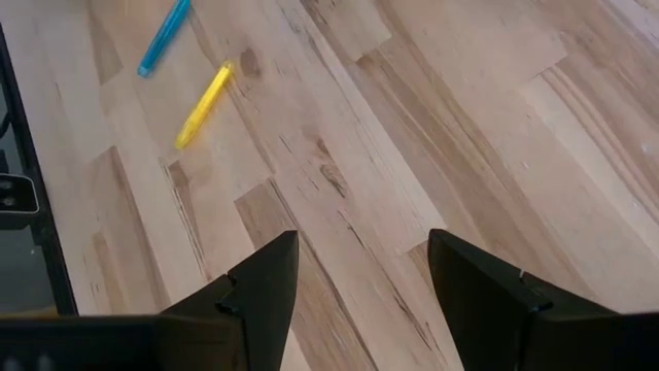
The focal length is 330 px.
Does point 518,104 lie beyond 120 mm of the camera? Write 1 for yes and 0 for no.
1

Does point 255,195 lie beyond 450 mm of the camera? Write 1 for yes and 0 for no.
0

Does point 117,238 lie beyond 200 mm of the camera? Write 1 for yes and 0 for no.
1

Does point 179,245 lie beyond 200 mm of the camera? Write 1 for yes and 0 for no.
1

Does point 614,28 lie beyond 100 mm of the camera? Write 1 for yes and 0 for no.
1

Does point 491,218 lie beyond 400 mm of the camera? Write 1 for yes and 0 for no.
0

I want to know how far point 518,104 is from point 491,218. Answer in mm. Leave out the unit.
79

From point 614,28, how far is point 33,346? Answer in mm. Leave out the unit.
300

